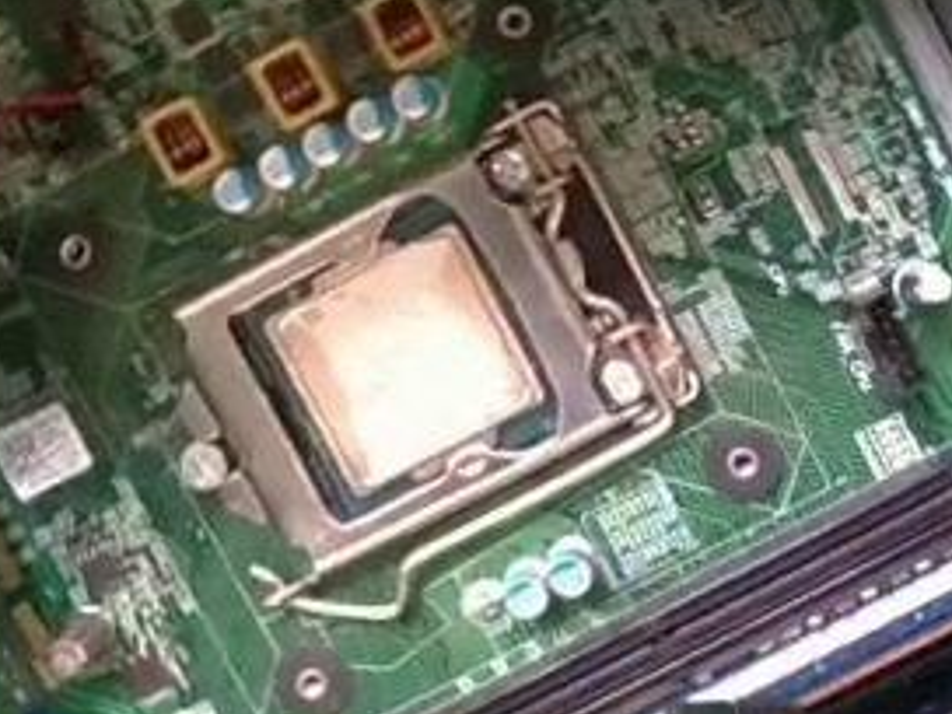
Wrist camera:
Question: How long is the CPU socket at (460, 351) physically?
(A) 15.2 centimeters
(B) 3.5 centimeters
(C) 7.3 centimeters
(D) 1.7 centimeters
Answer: C

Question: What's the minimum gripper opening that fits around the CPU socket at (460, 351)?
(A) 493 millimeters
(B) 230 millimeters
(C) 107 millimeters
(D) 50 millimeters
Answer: D

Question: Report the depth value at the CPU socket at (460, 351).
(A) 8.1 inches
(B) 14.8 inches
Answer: A

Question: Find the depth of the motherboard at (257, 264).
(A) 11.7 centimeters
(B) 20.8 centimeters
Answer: B

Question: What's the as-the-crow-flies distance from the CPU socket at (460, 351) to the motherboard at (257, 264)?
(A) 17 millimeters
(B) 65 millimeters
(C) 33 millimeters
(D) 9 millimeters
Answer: C

